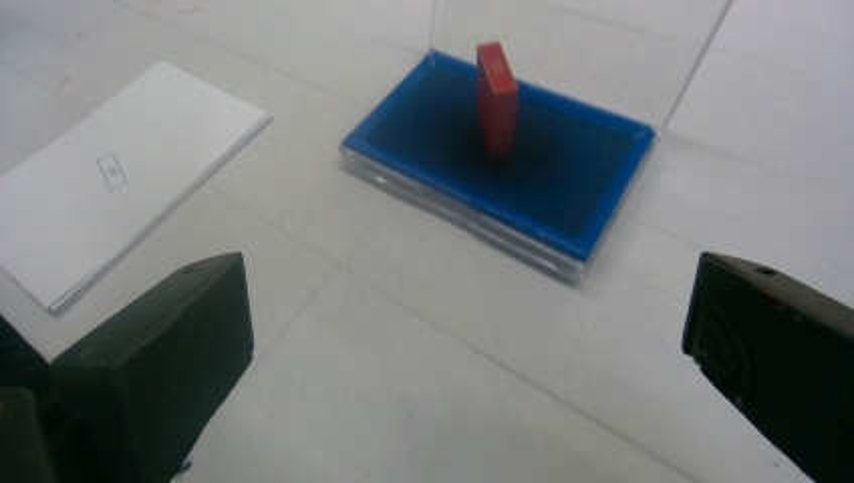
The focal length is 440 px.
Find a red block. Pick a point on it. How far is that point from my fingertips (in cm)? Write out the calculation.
Where the fingertips would meet: at (460, 266), depth ~ 11.2 cm
Red block: at (496, 97), depth ~ 17.9 cm
Ahead = object depth - fingertip depth = 17.9 - 11.2 = 6.7 cm
Right of the fingertips ~ 2.0 cm
Down from the fingertips ~ -6.5 cm
Straight-line distance = sqrt(ahead**2 + right**2 + down**2) = sqrt(6.7**2 + 2.0**2 + (-6.5)**2) = 9.5 cm
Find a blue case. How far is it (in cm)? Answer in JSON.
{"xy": [562, 190], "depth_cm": 19.8}
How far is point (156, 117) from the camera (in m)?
0.27
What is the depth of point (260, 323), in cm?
19.6
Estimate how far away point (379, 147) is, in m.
0.22
